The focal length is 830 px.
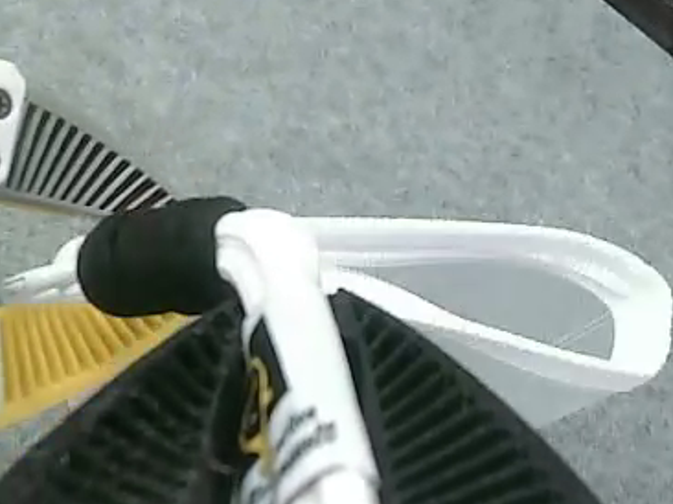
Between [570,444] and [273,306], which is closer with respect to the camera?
[273,306]

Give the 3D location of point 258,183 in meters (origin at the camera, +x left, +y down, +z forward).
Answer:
(0.038, -0.033, 0.401)

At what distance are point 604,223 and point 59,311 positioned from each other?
1.108ft

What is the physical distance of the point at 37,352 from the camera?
18.0 cm

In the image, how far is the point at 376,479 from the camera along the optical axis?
99mm

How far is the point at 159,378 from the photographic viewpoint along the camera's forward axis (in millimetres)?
109

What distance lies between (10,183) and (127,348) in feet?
0.145

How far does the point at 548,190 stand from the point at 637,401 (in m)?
0.116

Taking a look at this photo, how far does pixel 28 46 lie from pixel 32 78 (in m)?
0.016

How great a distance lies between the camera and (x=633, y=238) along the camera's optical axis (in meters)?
0.455

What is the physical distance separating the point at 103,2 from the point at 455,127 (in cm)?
19.1

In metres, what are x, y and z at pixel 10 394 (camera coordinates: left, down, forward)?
(0.066, 0.029, 0.175)

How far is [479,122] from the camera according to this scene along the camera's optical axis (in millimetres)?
449

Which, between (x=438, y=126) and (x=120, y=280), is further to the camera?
(x=438, y=126)

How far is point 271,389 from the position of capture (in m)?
0.112

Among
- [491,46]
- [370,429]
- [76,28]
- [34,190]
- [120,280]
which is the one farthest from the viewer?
[491,46]

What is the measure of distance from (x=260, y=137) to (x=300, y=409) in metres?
0.312

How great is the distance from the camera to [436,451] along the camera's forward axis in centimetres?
9.9

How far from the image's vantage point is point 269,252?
0.422 feet

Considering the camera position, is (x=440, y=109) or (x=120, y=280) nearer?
(x=120, y=280)

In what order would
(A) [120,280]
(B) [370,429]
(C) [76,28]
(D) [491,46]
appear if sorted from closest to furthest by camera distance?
(B) [370,429], (A) [120,280], (C) [76,28], (D) [491,46]

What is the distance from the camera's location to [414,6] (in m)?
0.463

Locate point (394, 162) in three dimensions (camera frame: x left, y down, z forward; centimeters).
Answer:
(-3.0, -4.6, 42.6)
